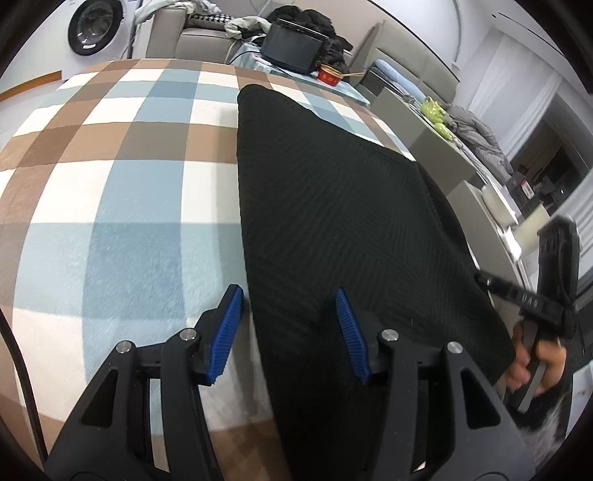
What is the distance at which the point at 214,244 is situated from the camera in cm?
16.0

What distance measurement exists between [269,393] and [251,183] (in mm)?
146

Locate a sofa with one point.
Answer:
[193,33]

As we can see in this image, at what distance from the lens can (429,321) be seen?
175mm

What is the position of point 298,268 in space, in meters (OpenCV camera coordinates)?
(0.007, 0.023, 0.147)

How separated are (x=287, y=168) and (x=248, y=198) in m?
0.049

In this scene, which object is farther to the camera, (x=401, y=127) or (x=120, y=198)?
(x=401, y=127)

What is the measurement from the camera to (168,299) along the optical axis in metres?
0.126

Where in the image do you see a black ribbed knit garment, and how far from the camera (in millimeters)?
(333,221), 184 millimeters

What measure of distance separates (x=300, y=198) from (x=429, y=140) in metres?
0.905

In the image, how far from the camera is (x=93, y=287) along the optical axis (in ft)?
0.345

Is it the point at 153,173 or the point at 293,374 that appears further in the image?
the point at 153,173

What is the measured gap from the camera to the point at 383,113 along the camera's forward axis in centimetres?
93.7

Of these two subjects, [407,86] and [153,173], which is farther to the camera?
[407,86]

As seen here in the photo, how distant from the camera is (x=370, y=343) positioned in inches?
2.96

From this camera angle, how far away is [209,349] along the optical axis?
2.78 inches

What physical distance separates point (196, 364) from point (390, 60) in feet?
12.242

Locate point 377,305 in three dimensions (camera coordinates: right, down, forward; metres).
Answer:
(0.070, 0.057, 0.163)

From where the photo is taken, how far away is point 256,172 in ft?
0.584
